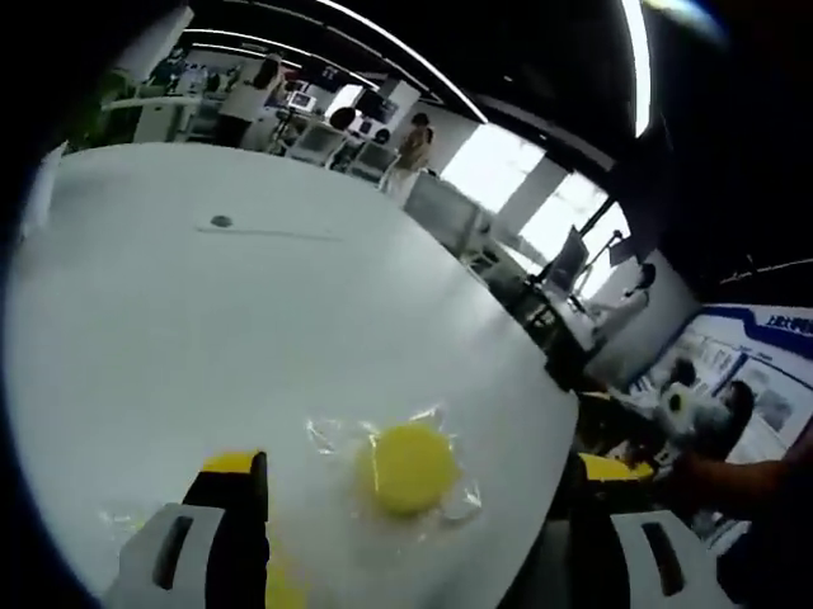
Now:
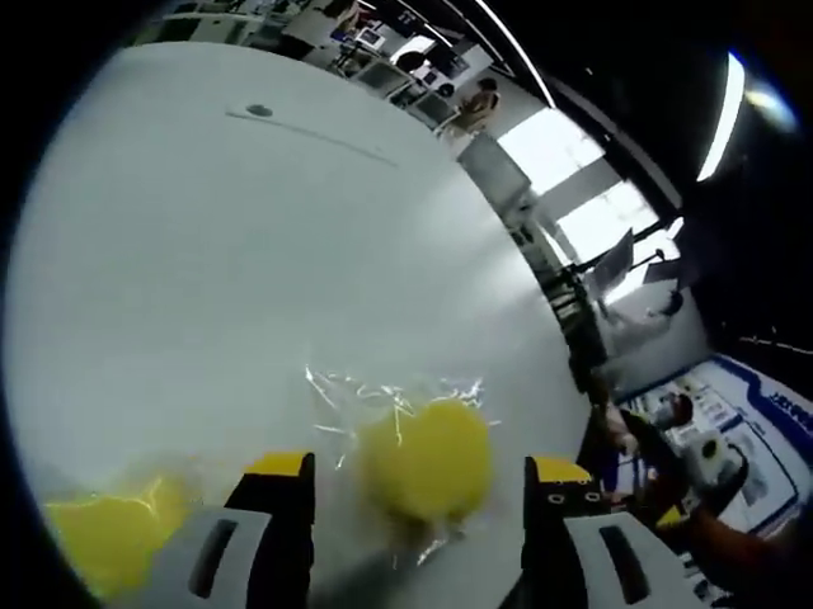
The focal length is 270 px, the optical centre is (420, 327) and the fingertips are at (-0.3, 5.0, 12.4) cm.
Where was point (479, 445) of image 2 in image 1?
[441, 452]
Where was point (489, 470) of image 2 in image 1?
[455, 470]
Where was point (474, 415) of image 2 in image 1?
[433, 429]
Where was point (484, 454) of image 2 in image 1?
[448, 459]
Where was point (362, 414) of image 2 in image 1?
[352, 445]
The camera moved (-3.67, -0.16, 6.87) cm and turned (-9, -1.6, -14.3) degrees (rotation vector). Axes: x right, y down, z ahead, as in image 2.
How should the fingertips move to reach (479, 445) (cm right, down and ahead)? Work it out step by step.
In image 1: (441, 452)
Lens distortion: too large to triangulate
Estimated depth ~ 14.9 cm
Right of the camera ~ 3.6 cm
Down from the camera ~ 7.1 cm
From the fingertips = (right, down, depth) - fingertips = (3.6, 7.1, 14.9) - (-0.3, 5.0, 12.4) = (3.9, 2.1, 2.5) cm
Between the fingers? no
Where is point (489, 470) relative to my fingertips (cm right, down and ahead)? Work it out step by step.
In image 1: (455, 470)
Lens distortion: too large to triangulate
Estimated depth ~ 14.7 cm
Right of the camera ~ 4.3 cm
Down from the camera ~ 8.9 cm
From the fingertips = (right, down, depth) - fingertips = (4.3, 8.9, 14.7) - (-0.3, 5.0, 12.4) = (4.6, 3.9, 2.3) cm
Between the fingers? no
